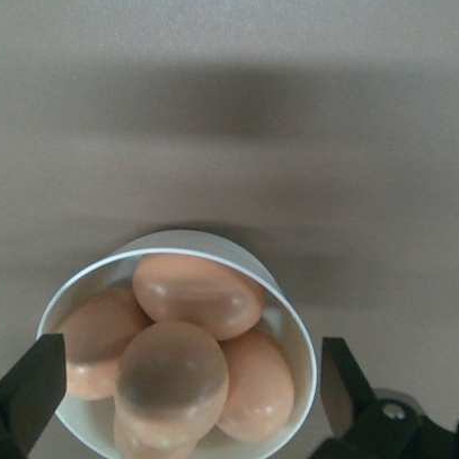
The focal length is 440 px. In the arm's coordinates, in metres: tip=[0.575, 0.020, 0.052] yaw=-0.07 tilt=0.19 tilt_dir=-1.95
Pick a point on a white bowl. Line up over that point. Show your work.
White bowl: at (86, 418)
Going straight down, the gripper lands at: (197, 348)
Gap right in the image ≈ -0.056 m
Gap up in the image ≈ -0.056 m
Image right, in the arm's axes = (cos(yaw), sin(yaw)) = (cos(-0.07), sin(-0.07)) = (0.998, -0.070)
Image up, in the arm's axes = (-sin(yaw), cos(yaw)) = (0.070, 0.998)
Move = gap right · image right + gap up · image up = -0.056 · (0.998, -0.070) + (-0.056) · (0.070, 0.998) = (-0.060, -0.052) m
Goal = tip + move = (0.575, 0.020) + (-0.060, -0.052) = (0.515, -0.032) m
Length of the move = √((-0.060)² + (-0.052)²) = 0.079 m
Lined up before moving (within 0.02 m)? 0.079 ≥ 0.02, so no
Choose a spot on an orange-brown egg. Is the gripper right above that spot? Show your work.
Orange-brown egg: at (99, 329)
Going straight down, the gripper lands at: (197, 348)
Gap right in the image ≈ -0.043 m
Gap up in the image ≈ -0.005 m (measured parallel to the ground, though from here the point appears above the landing spot)
Image right, in the arm's axes = (cos(yaw), sin(yaw)) = (cos(-0.07), sin(-0.07)) = (0.998, -0.070)
Image up, in the arm's axes = (-sin(yaw), cos(yaw)) = (0.070, 0.998)
Move = gap right · image right + gap up · image up = -0.043 · (0.998, -0.070) + (-0.005) · (0.070, 0.998) = (-0.043, -0.002) m
Goal = tip + move = (0.575, 0.020) + (-0.043, -0.002) = (0.532, 0.018) m
Length of the move = √((-0.043)² + (-0.002)²) = 0.043 m
Lined up (within 0.02 m)? 0.043 ≥ 0.02, so no
